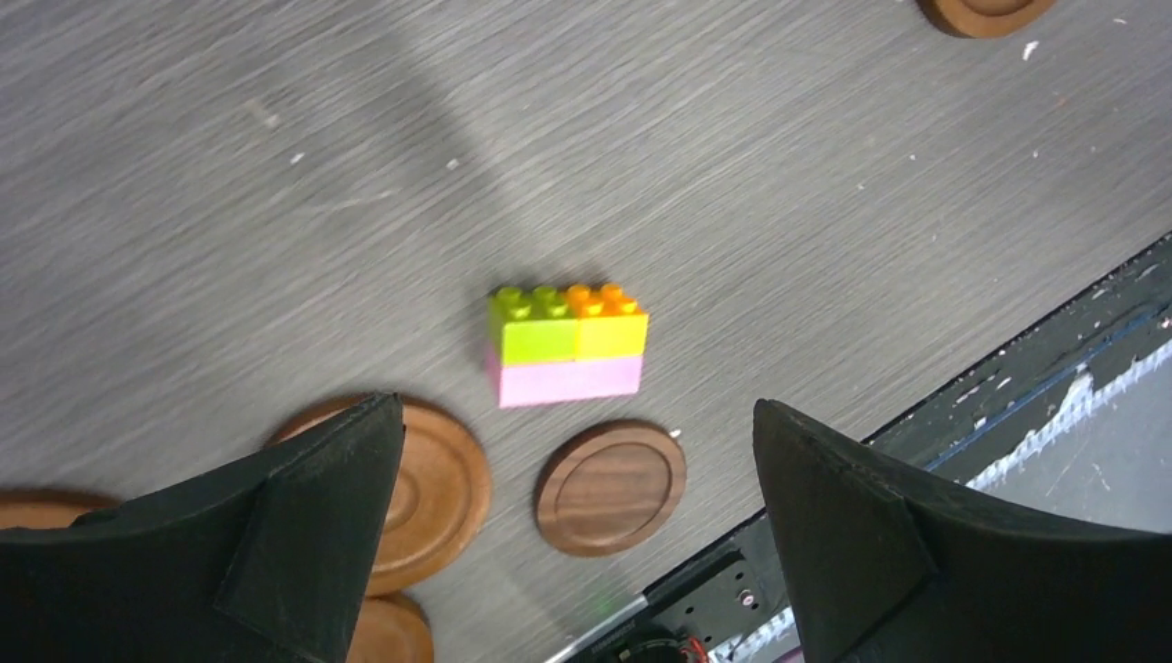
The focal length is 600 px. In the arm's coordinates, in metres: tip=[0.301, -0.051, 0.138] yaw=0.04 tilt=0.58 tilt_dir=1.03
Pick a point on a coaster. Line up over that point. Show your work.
Coaster: pixel (617, 470)
Going straight down, the gripper lands at: (481, 270)
Error right in the picture ~ 0.065 m
Error up in the picture ~ -0.120 m
Picture right, in the arm's axes = (cos(yaw), sin(yaw)) = (cos(0.04), sin(0.04)) = (0.999, 0.040)
Picture up, in the arm's axes = (-sin(yaw), cos(yaw)) = (-0.040, 0.999)
Move = error right * picture right + error up * picture up = 0.065 * (0.999, 0.040) + (-0.120) * (-0.040, 0.999) = (0.070, -0.117) m
Target = tip + move = (0.301, -0.051) + (0.070, -0.117) = (0.371, -0.168) m
Length of the move = sqrt(0.070**2 + (-0.117)**2) = 0.136 m
Lined up before the move (within 0.02 m)? 0.136 >= 0.02, so no
